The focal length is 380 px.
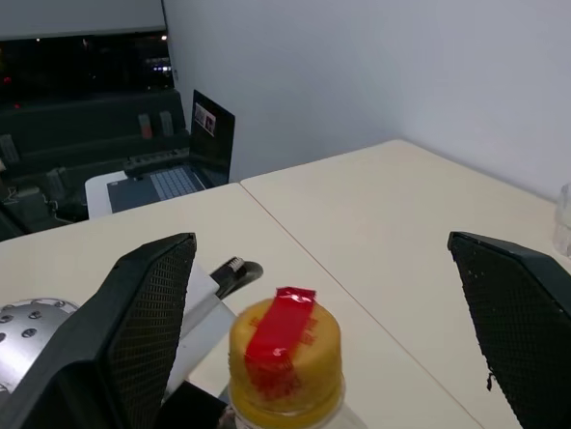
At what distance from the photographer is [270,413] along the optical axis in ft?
0.34

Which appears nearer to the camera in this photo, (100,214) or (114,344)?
(114,344)

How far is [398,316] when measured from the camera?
15.44 inches

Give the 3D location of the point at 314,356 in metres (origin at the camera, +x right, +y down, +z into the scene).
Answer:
(0.008, 0.037, 0.100)

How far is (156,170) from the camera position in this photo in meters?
1.00

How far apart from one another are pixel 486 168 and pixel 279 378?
676 mm

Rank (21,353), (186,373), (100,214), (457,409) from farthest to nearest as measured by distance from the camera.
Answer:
(100,214) → (457,409) → (21,353) → (186,373)

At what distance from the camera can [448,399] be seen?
1.027ft

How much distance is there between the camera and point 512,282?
7.5cm

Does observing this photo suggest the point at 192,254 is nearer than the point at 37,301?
Yes

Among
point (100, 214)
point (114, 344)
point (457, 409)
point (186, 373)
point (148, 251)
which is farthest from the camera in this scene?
point (100, 214)

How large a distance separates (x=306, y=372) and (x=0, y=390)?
12.6 cm

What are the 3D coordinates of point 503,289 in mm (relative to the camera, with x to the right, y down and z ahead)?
(45, 16, 79)

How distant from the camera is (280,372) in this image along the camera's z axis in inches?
3.90

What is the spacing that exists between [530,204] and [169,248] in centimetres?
62.6

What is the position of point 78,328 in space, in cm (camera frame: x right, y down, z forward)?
(-3.3, 1.8, 6.1)

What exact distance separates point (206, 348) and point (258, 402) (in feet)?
0.07

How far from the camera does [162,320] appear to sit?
0.08 meters

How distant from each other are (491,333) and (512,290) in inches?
0.54

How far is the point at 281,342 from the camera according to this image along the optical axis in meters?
0.10

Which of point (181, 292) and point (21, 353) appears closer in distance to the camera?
point (181, 292)

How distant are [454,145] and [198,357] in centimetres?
70.4

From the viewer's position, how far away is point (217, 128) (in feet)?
2.89
